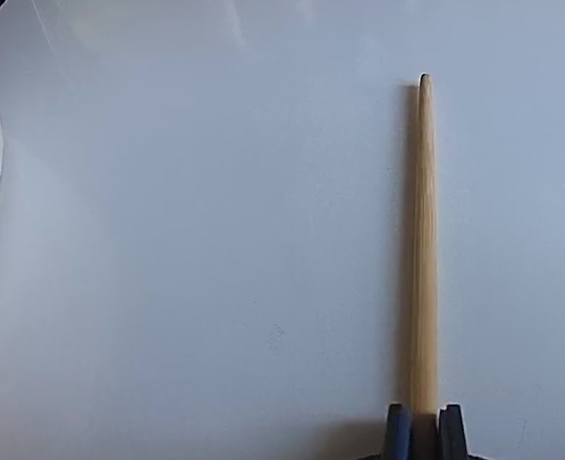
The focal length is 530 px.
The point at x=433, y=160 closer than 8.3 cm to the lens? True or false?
False.
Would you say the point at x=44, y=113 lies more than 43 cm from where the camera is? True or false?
False.
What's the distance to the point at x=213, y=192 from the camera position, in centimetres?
About 19 cm.
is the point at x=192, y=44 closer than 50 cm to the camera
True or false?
True.
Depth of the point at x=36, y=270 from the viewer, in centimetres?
About 18 cm.
